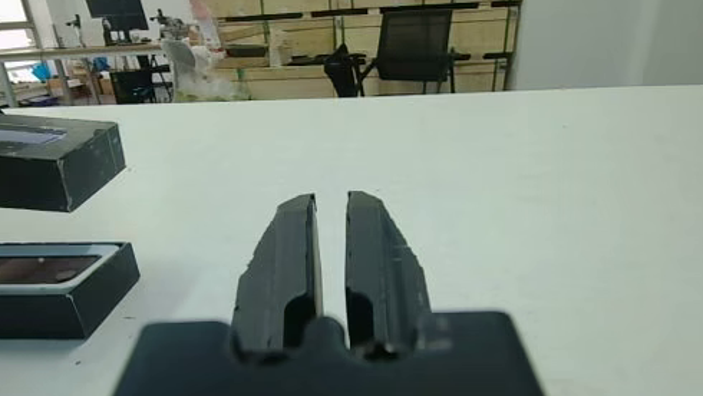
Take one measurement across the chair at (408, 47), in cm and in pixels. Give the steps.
Physical size ≈ 38.5 cm
Endpoints: (408, 8), (409, 81)
Apparent size = sqrt((409 - 408)^2 + (81 - 8)^2) = 73 px
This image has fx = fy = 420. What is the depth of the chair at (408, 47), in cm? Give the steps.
Depth = focal length * physical size / apparent size = 420 * 38.5 / 73 = 221.5 cm
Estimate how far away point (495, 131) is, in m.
0.463
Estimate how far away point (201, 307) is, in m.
0.194
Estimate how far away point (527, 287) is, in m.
0.195
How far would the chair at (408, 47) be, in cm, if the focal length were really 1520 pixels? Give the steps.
Depth = focal length * physical size / apparent size = 1520 * 38.5 / 73 = 801.6 cm
